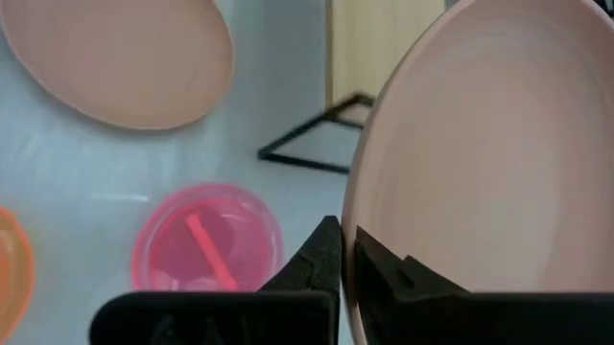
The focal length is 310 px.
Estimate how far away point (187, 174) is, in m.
0.324
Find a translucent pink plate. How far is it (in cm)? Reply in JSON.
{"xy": [209, 248], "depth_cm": 32.3}
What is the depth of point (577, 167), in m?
0.157
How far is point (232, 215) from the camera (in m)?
0.343
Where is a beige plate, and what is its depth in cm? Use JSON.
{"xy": [129, 57], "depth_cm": 30.3}
